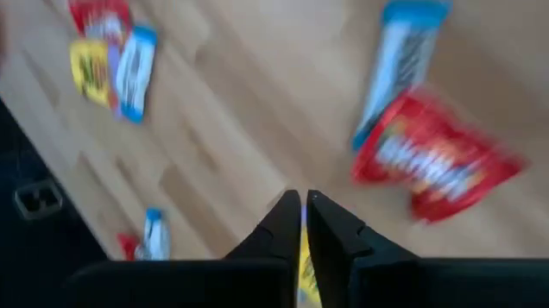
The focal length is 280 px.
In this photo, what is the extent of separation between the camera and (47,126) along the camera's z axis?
410 mm

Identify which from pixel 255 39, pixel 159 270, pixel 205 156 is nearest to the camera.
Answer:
pixel 159 270

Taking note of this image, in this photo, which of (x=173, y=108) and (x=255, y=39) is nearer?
(x=255, y=39)

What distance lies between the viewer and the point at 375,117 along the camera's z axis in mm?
183

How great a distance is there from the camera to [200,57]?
0.826 ft

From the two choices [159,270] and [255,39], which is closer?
[159,270]

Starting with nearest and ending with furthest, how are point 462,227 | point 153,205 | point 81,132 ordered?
point 462,227
point 153,205
point 81,132

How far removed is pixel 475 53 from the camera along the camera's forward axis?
15.8cm

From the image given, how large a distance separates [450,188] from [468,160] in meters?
0.02

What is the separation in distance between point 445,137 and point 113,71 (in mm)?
310

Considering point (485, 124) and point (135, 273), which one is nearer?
point (135, 273)

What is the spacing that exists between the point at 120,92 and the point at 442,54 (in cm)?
28.8

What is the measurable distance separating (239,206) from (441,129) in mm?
182

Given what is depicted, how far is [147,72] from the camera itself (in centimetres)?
27.5

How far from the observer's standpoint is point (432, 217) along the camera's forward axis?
0.17 metres

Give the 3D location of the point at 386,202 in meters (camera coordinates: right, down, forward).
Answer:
(0.081, 0.035, 0.202)

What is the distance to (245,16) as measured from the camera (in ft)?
0.73

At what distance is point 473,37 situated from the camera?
0.16m

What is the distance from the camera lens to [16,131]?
45.8 centimetres

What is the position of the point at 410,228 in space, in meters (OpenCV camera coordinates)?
(0.097, 0.053, 0.198)

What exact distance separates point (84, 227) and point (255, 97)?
371mm

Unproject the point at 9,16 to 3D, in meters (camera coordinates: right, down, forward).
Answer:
(-0.365, -0.189, 0.390)

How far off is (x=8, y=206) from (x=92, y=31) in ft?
0.94
